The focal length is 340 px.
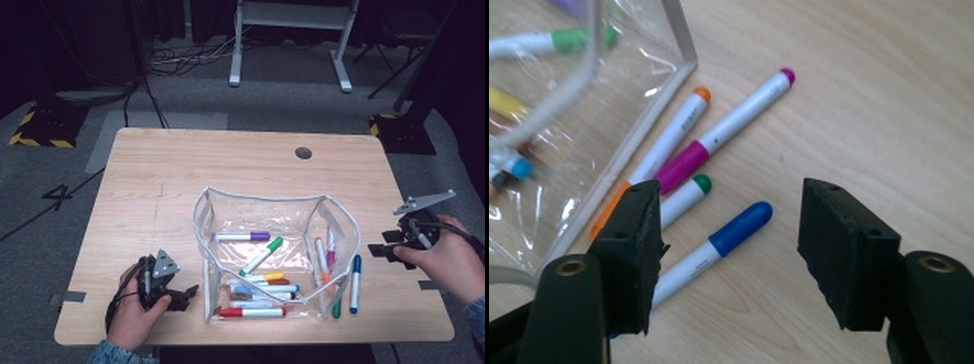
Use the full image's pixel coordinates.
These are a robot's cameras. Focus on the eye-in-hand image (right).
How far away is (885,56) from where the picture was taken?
0.903 ft

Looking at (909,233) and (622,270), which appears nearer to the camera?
(622,270)

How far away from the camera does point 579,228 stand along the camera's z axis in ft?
0.743

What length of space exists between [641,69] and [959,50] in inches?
9.88

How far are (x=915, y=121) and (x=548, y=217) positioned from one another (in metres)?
0.279

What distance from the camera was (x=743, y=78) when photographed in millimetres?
265

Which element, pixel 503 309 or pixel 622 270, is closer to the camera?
pixel 622 270

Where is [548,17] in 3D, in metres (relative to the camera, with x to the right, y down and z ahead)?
(-0.152, -0.137, 0.266)

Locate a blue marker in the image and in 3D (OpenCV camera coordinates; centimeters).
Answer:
(739, 228), at (0.5, 3.1, 22.5)

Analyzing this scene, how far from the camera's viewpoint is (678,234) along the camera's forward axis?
0.771ft

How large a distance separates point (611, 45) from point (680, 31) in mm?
73

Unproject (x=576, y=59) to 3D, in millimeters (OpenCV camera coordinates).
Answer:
(-124, -98, 259)

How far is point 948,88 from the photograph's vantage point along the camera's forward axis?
0.891ft

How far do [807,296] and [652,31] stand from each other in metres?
0.234

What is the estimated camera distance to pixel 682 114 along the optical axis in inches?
9.47

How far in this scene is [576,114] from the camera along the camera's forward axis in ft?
0.816

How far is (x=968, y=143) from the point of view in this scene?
26.2 centimetres

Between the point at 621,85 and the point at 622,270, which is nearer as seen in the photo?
the point at 622,270
